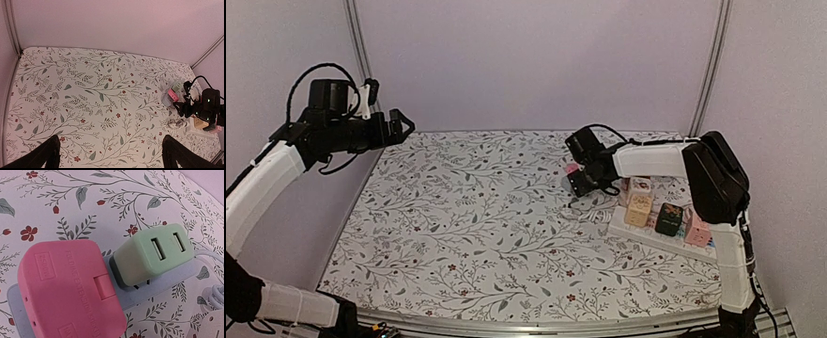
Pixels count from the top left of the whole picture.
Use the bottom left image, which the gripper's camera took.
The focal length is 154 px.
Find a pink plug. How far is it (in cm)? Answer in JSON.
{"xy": [69, 302], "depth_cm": 7.6}
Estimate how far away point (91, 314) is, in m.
0.082
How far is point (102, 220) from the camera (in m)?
0.155
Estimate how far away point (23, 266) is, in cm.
6.7
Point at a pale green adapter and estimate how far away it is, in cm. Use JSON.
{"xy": [150, 254], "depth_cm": 7.6}
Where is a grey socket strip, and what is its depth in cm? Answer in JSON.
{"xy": [160, 288], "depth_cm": 13.5}
